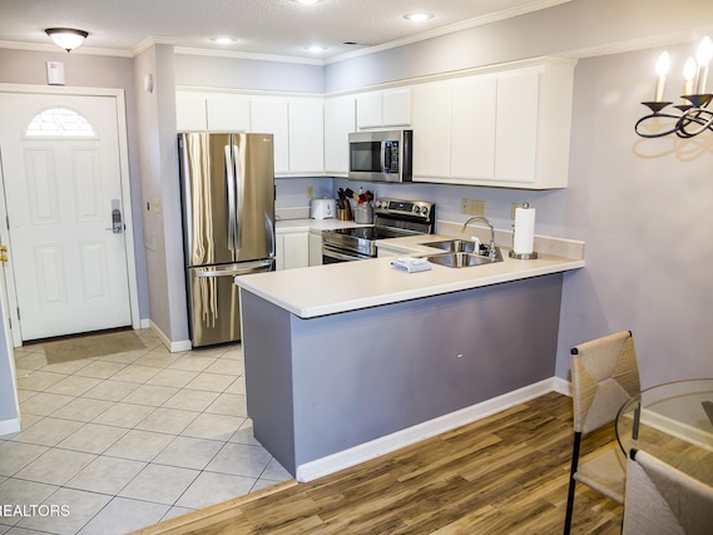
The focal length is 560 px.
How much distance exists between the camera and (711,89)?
277cm

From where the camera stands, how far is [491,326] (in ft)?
10.8

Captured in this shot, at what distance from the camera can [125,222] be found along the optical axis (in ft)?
16.5

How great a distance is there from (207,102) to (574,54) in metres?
2.93

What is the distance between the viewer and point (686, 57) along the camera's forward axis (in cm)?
285

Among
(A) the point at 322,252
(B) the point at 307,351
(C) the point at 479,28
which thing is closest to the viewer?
(B) the point at 307,351

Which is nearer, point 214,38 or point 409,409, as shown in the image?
point 409,409

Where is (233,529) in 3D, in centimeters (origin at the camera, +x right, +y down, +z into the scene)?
(-53, 112, 239)

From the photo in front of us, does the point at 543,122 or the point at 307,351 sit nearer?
the point at 307,351

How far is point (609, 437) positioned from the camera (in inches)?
124

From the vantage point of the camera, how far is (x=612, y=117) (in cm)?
325

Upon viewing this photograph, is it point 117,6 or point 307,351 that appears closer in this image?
point 307,351

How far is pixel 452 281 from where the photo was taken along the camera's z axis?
2970 mm

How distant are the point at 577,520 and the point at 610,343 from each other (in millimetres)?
851

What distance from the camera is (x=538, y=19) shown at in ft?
11.0

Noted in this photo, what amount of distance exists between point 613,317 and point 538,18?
1.87 meters

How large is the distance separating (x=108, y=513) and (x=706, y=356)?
307cm

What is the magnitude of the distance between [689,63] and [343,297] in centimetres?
162

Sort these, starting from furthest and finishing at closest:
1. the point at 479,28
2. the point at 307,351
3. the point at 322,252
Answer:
1. the point at 322,252
2. the point at 479,28
3. the point at 307,351

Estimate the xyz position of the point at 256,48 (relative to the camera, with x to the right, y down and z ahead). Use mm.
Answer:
(-842, -1842, 4681)

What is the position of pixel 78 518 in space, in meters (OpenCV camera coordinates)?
(-1.23, 1.11, 2.46)

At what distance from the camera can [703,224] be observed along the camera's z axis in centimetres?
289

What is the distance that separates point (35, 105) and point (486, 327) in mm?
3997
